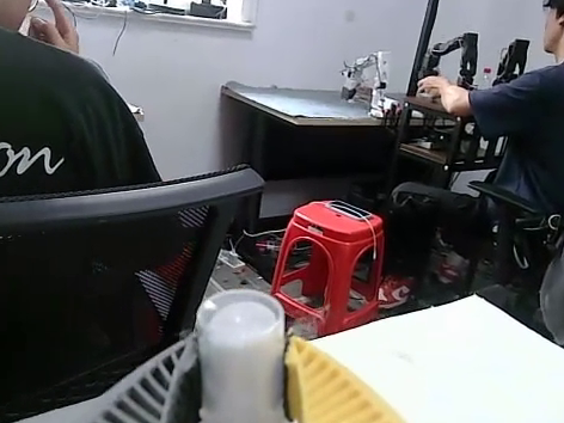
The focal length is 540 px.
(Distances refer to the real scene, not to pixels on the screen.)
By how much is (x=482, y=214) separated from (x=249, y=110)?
1331mm

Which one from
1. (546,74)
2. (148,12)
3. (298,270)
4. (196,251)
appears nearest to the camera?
(196,251)

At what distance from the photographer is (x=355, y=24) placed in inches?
109.66

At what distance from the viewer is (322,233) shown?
1.593m

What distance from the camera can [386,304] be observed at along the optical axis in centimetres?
172.7

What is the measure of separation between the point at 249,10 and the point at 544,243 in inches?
64.07

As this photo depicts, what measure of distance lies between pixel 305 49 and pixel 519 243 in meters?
1.563

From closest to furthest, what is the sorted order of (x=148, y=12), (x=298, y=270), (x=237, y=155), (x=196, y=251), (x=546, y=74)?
1. (x=196, y=251)
2. (x=546, y=74)
3. (x=298, y=270)
4. (x=148, y=12)
5. (x=237, y=155)

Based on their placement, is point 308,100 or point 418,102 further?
point 308,100

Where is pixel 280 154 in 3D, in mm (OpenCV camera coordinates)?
(-8, -230, 2206)

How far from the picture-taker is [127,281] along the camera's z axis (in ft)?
1.670

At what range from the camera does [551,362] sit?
58.0 cm

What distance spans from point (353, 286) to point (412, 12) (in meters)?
1.777

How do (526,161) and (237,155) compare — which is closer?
(526,161)

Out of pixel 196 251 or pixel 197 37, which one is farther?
pixel 197 37

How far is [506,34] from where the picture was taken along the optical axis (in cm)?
284.0

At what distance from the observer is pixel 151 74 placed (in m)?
2.337

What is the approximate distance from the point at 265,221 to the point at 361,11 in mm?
1245

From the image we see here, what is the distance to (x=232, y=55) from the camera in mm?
2504

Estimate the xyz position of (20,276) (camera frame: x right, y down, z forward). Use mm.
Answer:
(-214, 53, 432)

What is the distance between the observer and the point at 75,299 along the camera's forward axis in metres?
0.486

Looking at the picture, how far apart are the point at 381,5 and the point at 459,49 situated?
714mm

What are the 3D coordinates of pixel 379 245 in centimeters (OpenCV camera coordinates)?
(30.4, 10.7, 169.7)
